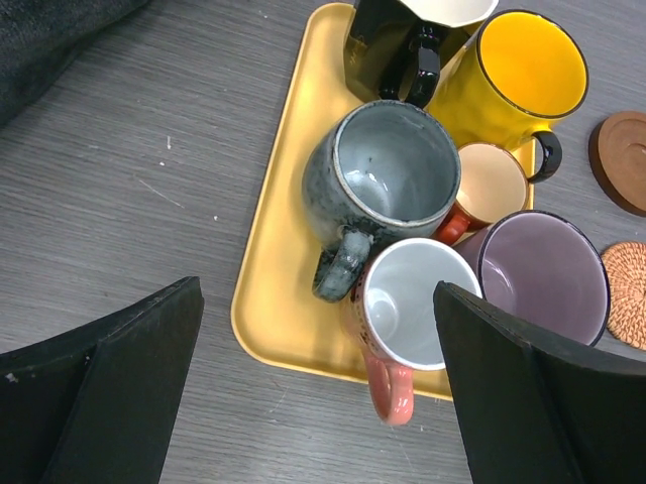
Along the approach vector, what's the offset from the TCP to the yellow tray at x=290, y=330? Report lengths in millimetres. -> 45 millimetres.
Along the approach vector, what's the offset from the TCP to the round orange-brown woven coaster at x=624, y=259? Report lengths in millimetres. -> 130 millimetres.
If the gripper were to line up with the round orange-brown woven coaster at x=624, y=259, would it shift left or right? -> Right.
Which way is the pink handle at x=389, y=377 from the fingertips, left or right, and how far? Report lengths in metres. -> Right: 0.039 metres.
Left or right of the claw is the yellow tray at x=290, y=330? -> Left.
